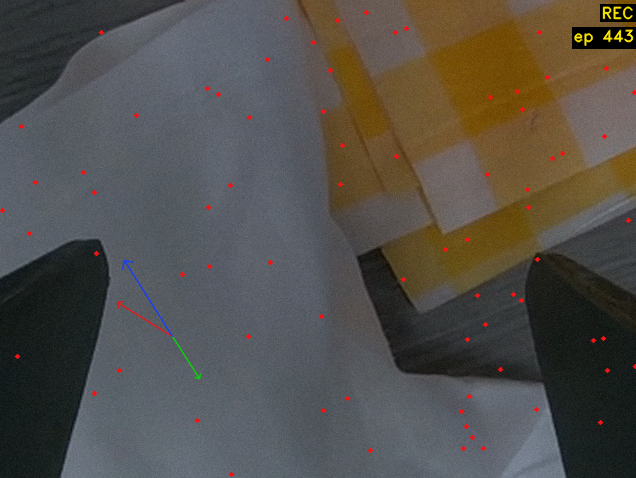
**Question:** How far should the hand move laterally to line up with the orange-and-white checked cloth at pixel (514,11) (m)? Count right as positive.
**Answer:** 0.053

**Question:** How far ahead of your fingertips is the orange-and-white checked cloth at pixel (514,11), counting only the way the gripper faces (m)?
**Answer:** 0.082

